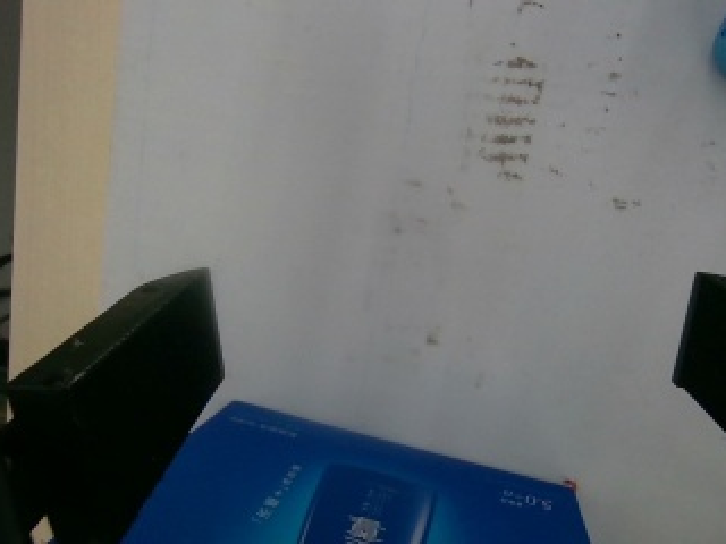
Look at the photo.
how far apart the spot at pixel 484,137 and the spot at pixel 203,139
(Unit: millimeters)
187 millimeters

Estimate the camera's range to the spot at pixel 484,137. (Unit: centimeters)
29.8 centimeters

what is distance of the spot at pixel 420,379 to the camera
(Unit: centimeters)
33.1 centimeters

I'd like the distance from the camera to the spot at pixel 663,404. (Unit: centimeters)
29.8 centimeters

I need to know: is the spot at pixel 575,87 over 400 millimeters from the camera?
nope

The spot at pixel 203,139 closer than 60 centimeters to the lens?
yep

